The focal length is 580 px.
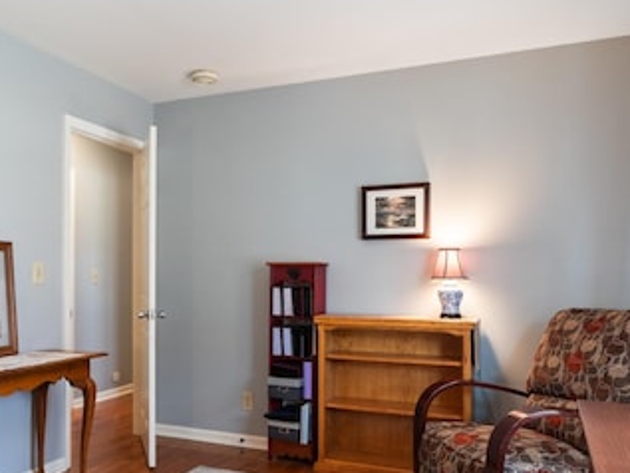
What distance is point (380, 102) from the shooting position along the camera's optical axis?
148 inches

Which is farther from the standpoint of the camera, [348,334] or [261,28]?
[348,334]

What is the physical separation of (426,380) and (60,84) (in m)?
2.76

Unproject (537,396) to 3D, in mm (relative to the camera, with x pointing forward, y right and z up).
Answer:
(2853, 1060, -782)

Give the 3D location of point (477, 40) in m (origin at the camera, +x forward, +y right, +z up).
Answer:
(3.32, 0.86, 1.04)

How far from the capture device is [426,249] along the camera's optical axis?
3.60m

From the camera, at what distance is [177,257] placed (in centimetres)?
415

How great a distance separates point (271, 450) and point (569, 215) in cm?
223

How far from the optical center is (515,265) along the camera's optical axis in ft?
11.2

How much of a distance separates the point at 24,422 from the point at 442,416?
233cm

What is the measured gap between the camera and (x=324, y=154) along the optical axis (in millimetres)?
3858

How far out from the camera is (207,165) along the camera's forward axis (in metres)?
4.12

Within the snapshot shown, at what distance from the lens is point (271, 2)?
278 cm

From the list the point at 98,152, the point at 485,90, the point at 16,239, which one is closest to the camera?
the point at 16,239

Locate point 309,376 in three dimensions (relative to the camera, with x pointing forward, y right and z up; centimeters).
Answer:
(351, -5, -87)

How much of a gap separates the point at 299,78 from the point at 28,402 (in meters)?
2.59

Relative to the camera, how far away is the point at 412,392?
3.43 meters

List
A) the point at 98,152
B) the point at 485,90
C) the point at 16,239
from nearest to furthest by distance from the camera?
the point at 16,239
the point at 485,90
the point at 98,152

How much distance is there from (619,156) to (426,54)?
1174 millimetres

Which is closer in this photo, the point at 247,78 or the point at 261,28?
the point at 261,28

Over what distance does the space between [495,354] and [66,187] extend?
106 inches

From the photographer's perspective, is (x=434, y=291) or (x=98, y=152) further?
(x=98, y=152)

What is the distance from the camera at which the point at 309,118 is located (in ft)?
12.8
